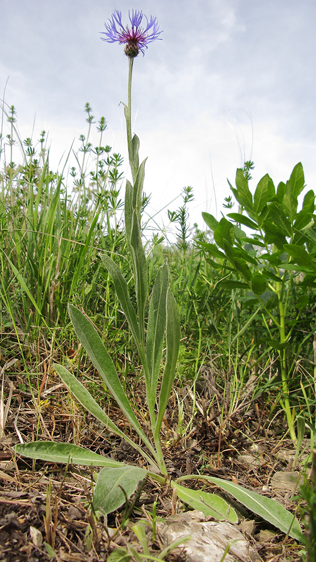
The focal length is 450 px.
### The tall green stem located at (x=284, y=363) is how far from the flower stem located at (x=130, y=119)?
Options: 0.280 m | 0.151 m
0.280 m

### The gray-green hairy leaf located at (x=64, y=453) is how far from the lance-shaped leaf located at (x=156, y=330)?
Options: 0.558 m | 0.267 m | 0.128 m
0.128 m

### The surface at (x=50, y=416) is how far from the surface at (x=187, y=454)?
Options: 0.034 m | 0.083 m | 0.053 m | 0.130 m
0.130 m

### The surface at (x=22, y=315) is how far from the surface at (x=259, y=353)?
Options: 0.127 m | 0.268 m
0.268 m

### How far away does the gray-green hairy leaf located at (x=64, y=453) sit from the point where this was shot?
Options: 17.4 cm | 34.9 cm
34.9 cm

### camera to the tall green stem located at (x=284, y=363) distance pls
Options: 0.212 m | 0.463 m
0.463 m

